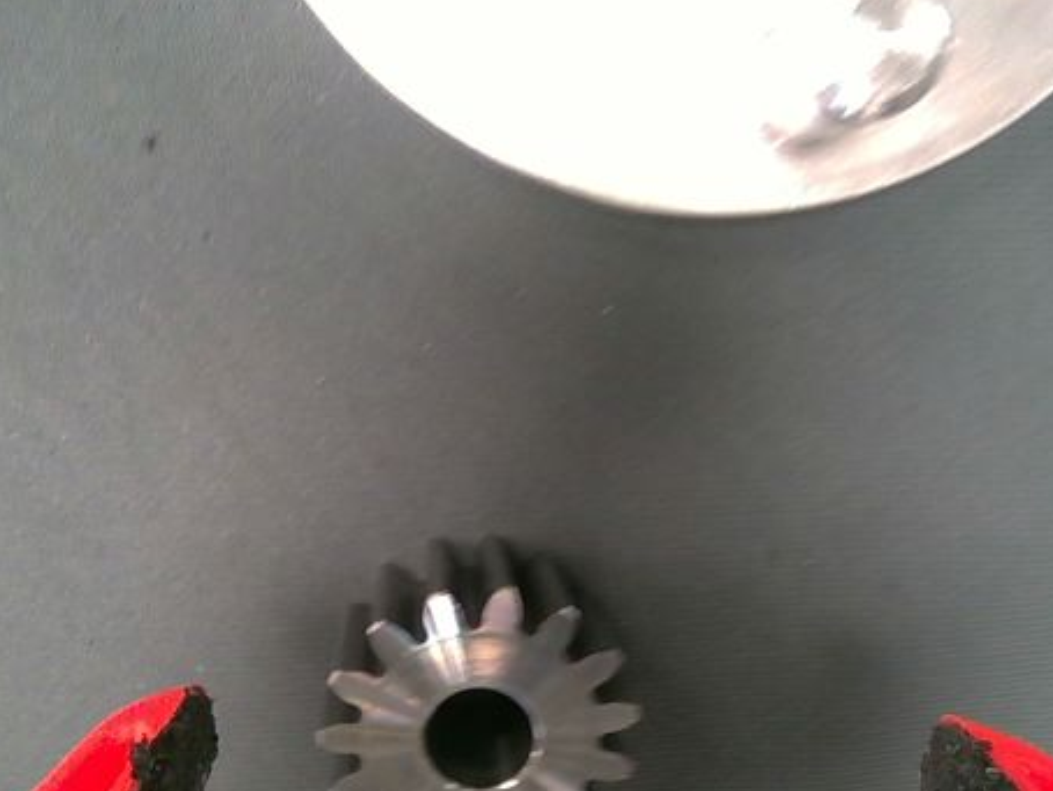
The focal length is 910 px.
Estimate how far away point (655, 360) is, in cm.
12.9
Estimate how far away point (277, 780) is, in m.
0.142
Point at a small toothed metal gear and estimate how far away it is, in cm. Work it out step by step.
Location: (476, 736)
Opposite edges: (342, 655), (626, 774)
Apparent size = √((626 − 342)² + (774 − 655)²) = 308 px
Physical size ≈ 4.1 cm
Depth = focal length × physical size ÷ apparent size = 910 × 4.1 ÷ 308 = 12.1 cm
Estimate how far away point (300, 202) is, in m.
0.120
